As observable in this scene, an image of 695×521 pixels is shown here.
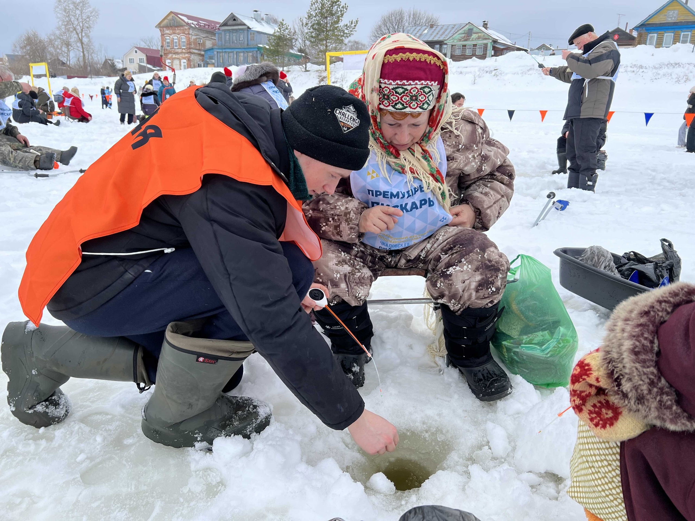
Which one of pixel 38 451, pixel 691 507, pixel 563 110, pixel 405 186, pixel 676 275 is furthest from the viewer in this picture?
pixel 563 110

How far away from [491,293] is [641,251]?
2.13 meters

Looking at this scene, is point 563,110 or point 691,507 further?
point 563,110

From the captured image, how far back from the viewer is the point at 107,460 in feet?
4.54

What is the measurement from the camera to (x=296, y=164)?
1.23 metres

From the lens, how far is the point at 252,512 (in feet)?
4.01

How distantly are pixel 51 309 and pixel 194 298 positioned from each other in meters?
0.40

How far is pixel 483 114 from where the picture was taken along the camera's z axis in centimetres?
1372

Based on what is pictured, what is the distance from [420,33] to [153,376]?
4407 centimetres

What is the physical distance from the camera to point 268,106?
129cm

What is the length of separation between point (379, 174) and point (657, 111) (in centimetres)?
1485

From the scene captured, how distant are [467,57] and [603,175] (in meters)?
35.9

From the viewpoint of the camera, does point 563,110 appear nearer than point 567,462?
No

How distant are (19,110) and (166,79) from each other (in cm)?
600

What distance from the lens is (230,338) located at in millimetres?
1379

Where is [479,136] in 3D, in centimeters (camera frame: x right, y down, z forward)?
(54, -51, 189)

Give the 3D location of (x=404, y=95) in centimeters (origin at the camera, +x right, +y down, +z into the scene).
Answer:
(21, -60, 167)

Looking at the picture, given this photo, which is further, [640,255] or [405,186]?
[640,255]

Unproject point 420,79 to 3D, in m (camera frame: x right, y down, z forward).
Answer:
(0.26, -0.65, 1.67)

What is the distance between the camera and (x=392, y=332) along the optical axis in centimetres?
211

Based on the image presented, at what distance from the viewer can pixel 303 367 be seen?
3.49ft

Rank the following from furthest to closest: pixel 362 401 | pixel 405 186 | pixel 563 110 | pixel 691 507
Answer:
pixel 563 110 → pixel 405 186 → pixel 362 401 → pixel 691 507

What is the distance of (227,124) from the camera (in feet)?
3.68
